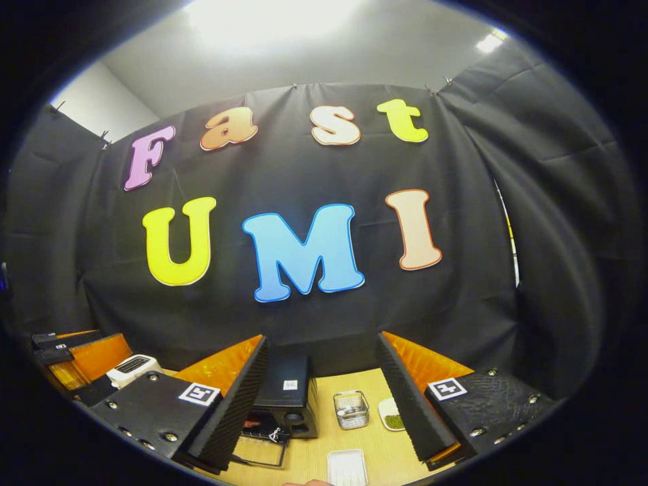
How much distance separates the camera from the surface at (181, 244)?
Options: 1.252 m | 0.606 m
0.606 m
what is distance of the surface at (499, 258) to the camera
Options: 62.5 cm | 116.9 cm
62.5 cm
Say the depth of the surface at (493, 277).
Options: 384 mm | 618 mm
618 mm
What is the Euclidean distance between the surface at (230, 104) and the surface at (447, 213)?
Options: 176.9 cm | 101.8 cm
101.8 cm
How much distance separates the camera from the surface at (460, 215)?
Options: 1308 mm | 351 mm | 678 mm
678 mm
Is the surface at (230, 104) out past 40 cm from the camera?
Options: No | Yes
Yes
